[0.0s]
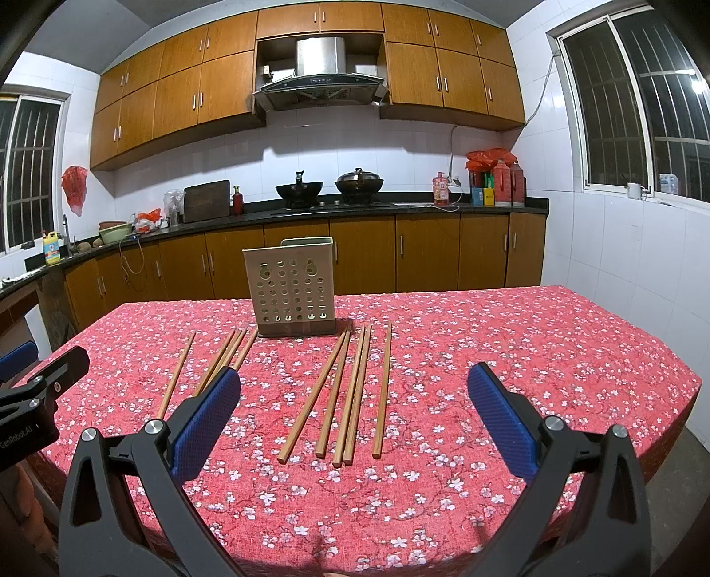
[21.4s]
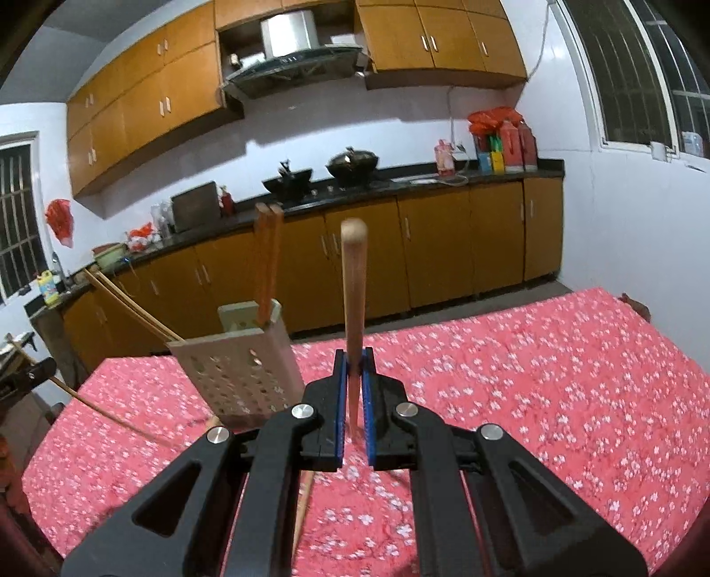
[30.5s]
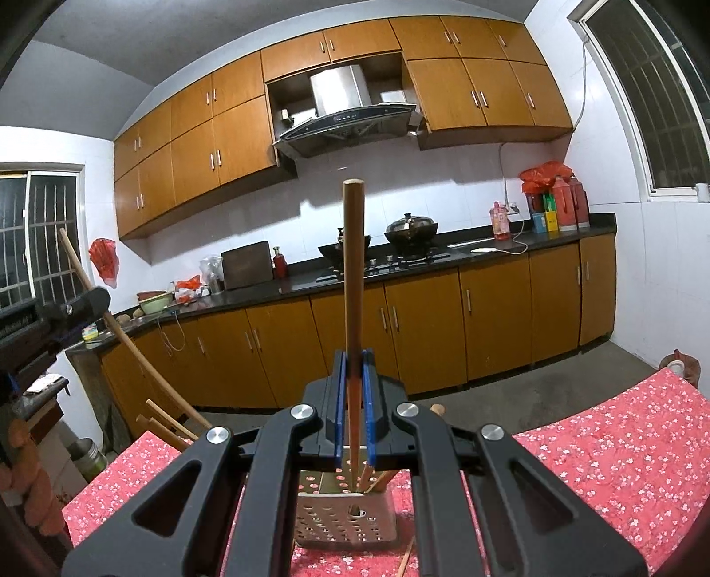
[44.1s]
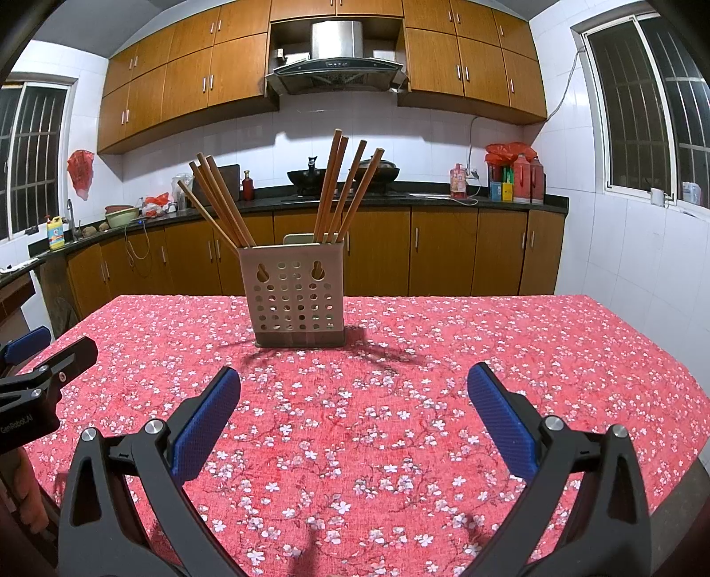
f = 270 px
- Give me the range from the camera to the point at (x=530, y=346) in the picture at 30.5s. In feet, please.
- 4.3 feet.
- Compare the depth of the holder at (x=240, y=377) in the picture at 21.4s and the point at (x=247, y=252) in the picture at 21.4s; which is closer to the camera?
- The holder at (x=240, y=377) in the picture at 21.4s.
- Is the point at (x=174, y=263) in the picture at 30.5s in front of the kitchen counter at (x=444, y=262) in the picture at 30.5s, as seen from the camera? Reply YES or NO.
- NO.
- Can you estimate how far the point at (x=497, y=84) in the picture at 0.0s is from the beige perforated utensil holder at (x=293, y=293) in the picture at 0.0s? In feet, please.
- 7.3 feet.
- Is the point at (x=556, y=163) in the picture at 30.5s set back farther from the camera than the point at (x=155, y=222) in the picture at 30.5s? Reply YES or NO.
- NO.
